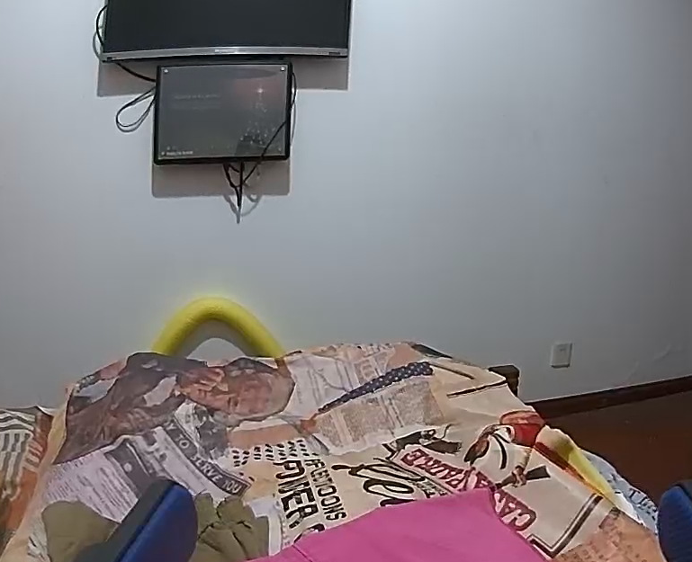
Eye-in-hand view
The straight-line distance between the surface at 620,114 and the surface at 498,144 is 1.8 feet.
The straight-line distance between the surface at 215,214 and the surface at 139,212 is 0.8 feet.
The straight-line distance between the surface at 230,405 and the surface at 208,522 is 1.0 feet.
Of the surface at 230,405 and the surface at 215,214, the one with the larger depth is the surface at 215,214.
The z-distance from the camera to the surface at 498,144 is 5.9 feet.
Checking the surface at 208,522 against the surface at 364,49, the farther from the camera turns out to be the surface at 364,49.
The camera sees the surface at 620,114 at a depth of 6.1 feet.
